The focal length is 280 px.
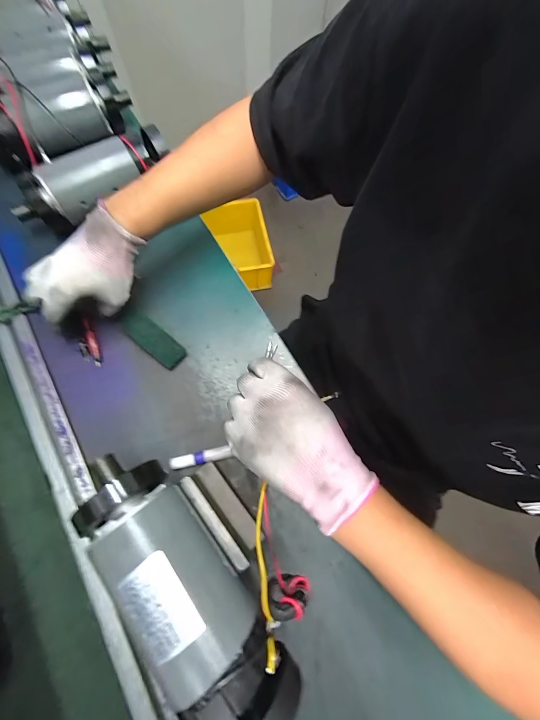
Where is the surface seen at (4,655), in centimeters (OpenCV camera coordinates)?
(-26.8, 29.7, 28.5)

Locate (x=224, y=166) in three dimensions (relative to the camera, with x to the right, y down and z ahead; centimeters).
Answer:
(-5.3, -22.9, 33.4)

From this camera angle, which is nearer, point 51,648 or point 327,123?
point 327,123

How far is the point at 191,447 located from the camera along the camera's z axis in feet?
1.189

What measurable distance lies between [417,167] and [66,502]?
48.8 centimetres

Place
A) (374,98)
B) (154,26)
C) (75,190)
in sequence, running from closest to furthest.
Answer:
1. (374,98)
2. (75,190)
3. (154,26)

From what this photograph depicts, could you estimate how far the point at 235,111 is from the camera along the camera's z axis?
33.1 cm

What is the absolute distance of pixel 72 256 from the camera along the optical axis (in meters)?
0.316

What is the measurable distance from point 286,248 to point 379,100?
1.078 metres

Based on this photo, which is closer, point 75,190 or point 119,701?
point 119,701

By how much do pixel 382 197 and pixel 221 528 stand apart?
0.329 m

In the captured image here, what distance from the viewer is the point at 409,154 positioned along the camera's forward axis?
0.205m

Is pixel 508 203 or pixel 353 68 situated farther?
pixel 353 68

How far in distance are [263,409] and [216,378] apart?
177mm

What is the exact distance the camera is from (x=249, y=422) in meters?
0.242

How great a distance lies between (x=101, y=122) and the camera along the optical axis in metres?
0.473

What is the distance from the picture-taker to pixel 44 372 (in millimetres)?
385

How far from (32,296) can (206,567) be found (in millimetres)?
348

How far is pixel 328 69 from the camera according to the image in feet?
0.814

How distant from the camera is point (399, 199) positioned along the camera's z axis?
8.80 inches

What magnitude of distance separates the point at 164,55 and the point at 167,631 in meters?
1.515

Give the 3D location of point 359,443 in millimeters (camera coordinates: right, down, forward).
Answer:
(137, 128, 432)

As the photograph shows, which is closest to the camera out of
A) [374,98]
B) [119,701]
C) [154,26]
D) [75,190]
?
[374,98]
